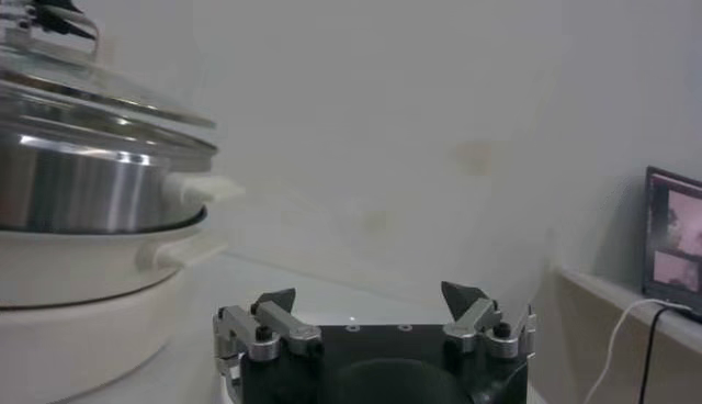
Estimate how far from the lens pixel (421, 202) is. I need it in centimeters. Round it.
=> Maybe 71 centimeters.
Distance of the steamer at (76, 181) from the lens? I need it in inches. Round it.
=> I'd say 10 inches.
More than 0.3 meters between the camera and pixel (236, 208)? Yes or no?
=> yes
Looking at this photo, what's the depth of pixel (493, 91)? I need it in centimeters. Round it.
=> About 69 centimeters.
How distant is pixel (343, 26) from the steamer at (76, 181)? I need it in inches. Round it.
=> It comes to 21 inches.
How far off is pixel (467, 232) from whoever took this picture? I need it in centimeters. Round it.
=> It's 73 centimeters away.
